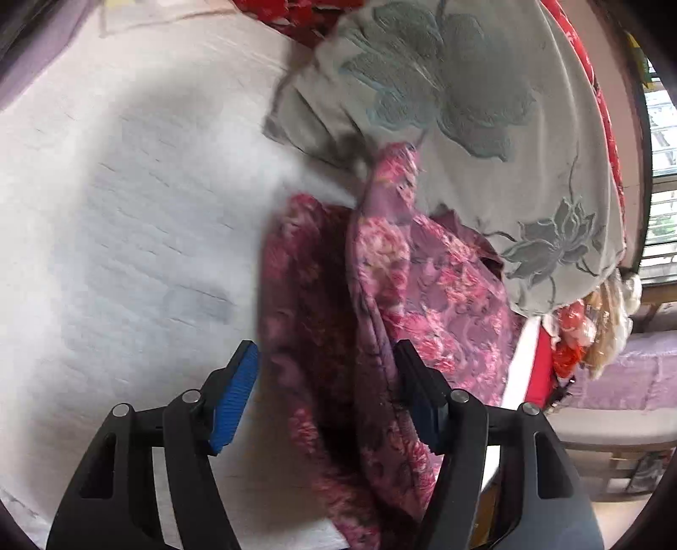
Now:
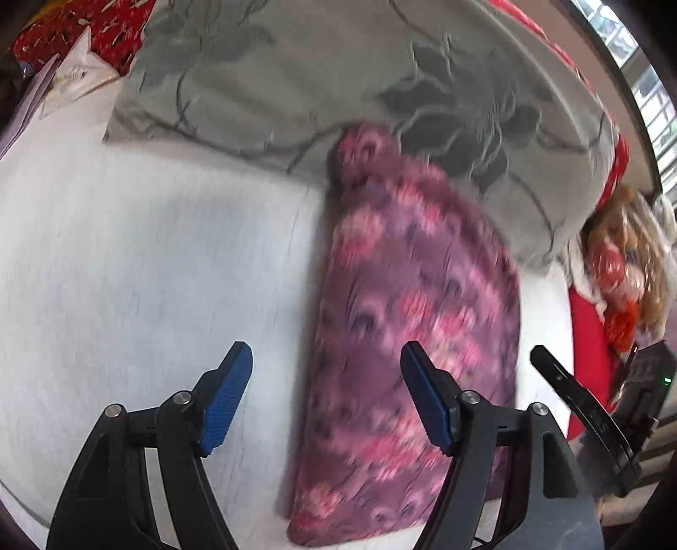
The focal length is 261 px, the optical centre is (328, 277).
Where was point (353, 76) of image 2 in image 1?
[522, 209]
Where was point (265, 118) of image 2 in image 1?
[453, 212]
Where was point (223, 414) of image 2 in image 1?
on the gripper
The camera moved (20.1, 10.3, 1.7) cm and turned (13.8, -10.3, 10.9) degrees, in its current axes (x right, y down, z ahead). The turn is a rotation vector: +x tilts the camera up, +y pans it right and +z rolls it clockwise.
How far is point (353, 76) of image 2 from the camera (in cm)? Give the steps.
Same point in image 1: (522, 209)
Lens distortion: too large to triangulate
Depth by eye ≈ 16.6 cm
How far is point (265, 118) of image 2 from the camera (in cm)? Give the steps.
Same point in image 1: (453, 212)
Lens distortion: too large to triangulate
Depth by eye ≈ 19.0 cm
